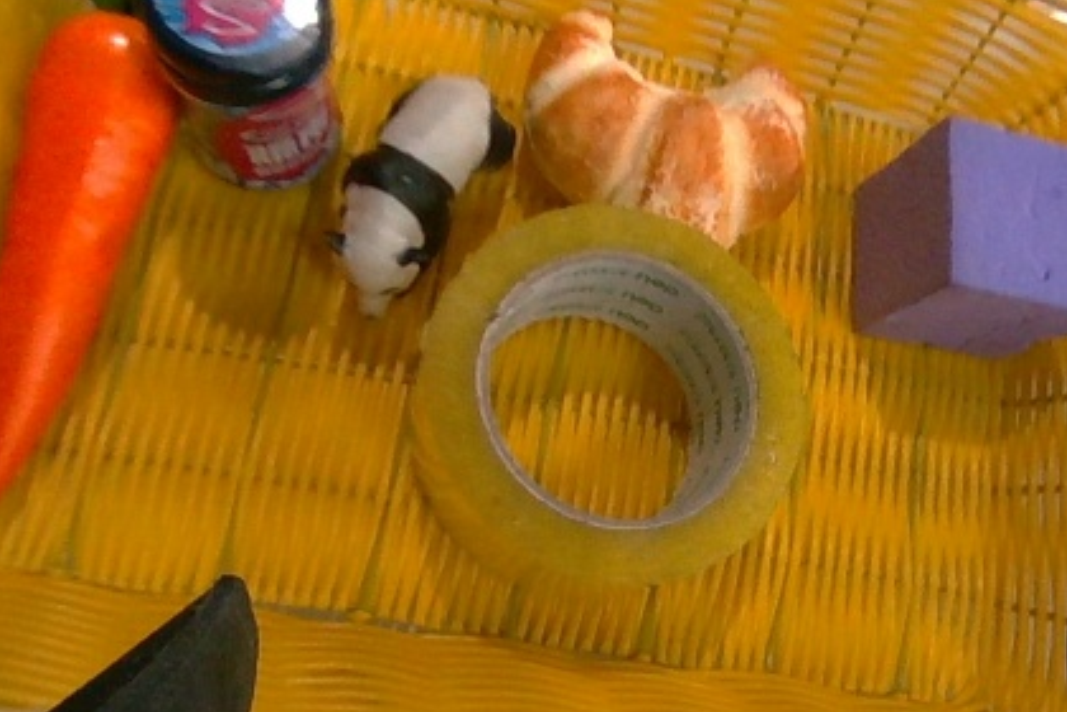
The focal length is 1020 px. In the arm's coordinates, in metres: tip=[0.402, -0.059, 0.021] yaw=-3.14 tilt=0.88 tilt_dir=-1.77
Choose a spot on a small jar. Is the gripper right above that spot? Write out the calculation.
Small jar: pixel (247, 52)
Going straight down, the gripper lands at: (417, 702)
Offset right in the image ~ -0.058 m
Offset up in the image ~ 0.149 m
Image right, in the arm's axes = (cos(yaw), sin(yaw)) = (cos(-3.14), sin(-3.14)) = (-1.000, -0.002)
Image up, in the arm's axes = (-sin(yaw), cos(yaw)) = (0.002, -1.000)
Move = offset right * image right + offset up * image up = -0.058 * (-1.000, -0.002) + 0.149 * (0.002, -1.000) = (0.058, -0.149) m
New position = tip + move = (0.402, -0.059) + (0.058, -0.149) = (0.460, -0.208) m
Length of the move = sqrt(0.058**2 + (-0.149)**2) = 0.160 m
Lined up (within 0.02 m)? 0.160 >= 0.02, so no
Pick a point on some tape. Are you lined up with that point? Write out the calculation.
Tape: pixel (613, 397)
Going straight down, the gripper lands at: (417, 702)
Offset right in the image ~ 0.063 m
Offset up in the image ~ 0.101 m
Image right, in the arm's axes = (cos(yaw), sin(yaw)) = (cos(-3.14), sin(-3.14)) = (-1.000, -0.002)
Image up, in the arm's axes = (-sin(yaw), cos(yaw)) = (0.002, -1.000)
Move = offset right * image right + offset up * image up = 0.063 * (-1.000, -0.002) + 0.101 * (0.002, -1.000) = (-0.063, -0.101) m
New position = tip + move = (0.402, -0.059) + (-0.063, -0.101) = (0.339, -0.160) m
Length of the move = sqrt((-0.063)**2 + (-0.101)**2) = 0.119 m
Lined up (within 0.02 m)? 0.119 >= 0.02, so no
